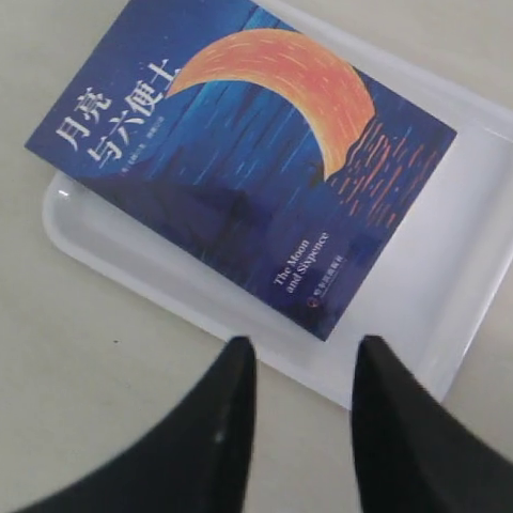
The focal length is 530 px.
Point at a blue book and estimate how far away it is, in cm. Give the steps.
Position in the image: (237, 160)
Edge pixels: (97, 46), (390, 236)
Apparent size = sqrt((390 - 97)^2 + (236 - 46)^2) = 349 px
Actual size: about 20.1 cm
Distance = focal length * actual size / apparent size = 530 * 20.1 / 349 = 30.5 cm
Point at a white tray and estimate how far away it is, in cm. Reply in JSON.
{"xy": [482, 215], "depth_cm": 31.3}
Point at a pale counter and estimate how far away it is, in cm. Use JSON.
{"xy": [66, 406], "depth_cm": 30.5}
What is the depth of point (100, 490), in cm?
6.3
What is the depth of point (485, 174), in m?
0.32
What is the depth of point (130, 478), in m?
0.07
